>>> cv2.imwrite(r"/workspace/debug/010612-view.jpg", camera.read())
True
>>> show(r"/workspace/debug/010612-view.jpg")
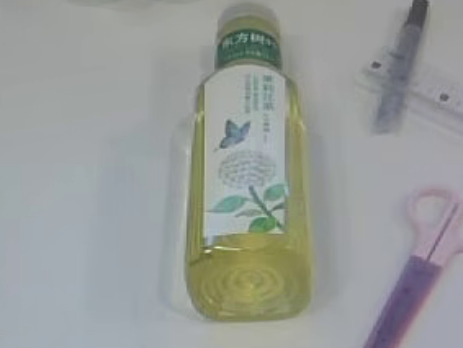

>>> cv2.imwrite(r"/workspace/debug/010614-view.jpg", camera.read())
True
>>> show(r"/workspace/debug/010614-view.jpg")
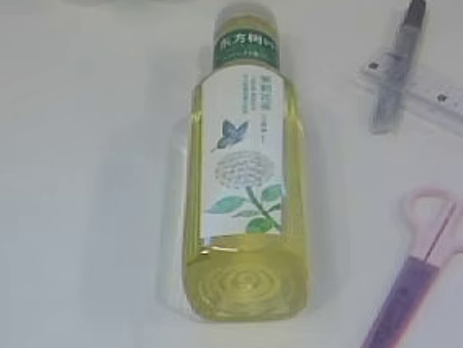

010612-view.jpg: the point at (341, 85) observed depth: 52.3 cm
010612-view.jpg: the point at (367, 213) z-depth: 45.0 cm
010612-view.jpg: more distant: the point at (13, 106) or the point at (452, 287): the point at (13, 106)
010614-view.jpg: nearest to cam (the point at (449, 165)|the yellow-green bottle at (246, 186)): the yellow-green bottle at (246, 186)
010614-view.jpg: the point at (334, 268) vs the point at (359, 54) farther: the point at (359, 54)
